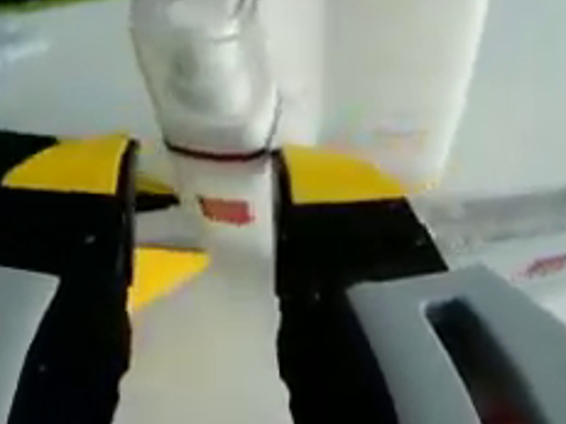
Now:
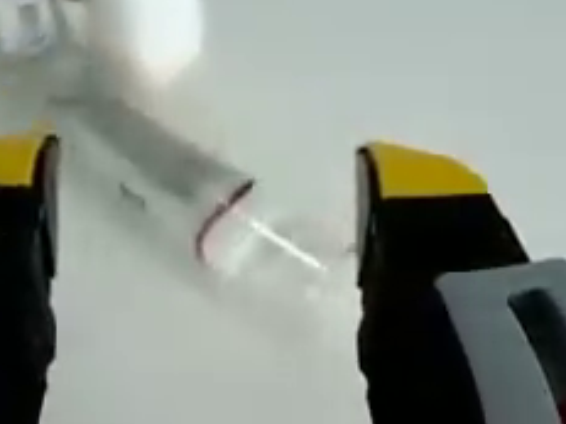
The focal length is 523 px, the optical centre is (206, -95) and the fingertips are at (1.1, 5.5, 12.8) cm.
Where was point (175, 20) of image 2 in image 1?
[453, 121]
